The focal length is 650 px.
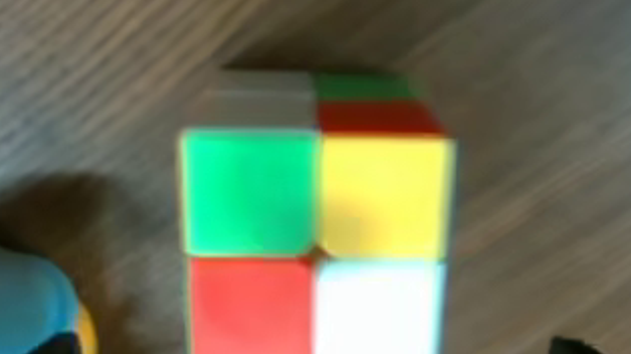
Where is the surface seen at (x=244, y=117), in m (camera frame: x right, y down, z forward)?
(-0.013, -0.011, 0.123)

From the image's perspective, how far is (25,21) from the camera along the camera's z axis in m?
0.156

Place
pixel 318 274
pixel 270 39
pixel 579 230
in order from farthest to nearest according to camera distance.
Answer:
pixel 579 230 → pixel 270 39 → pixel 318 274

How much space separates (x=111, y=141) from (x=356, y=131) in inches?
3.07

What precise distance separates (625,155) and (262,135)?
4.31 inches

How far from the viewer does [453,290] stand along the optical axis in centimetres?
18.8

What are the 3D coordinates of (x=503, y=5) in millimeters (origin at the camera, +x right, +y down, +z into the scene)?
(47, -43, 158)

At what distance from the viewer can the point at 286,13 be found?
0.514 ft

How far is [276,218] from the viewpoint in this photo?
12.1cm

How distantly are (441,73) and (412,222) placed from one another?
55mm

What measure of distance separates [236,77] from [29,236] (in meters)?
0.074

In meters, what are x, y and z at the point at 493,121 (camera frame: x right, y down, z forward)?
(0.046, -0.015, 0.169)

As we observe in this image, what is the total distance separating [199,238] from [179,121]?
0.053 m

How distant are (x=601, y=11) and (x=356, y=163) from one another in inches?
3.37

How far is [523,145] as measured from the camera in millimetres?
172

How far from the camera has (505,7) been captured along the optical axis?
0.158m

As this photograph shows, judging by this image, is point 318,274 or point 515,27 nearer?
point 318,274

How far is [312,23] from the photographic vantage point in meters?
0.158

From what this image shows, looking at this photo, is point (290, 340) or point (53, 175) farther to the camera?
point (53, 175)

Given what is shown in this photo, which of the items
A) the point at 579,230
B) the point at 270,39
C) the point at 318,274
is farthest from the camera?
the point at 579,230

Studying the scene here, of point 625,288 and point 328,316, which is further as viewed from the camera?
point 625,288

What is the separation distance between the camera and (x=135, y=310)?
0.187 m

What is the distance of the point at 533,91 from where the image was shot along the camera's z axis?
0.545 feet
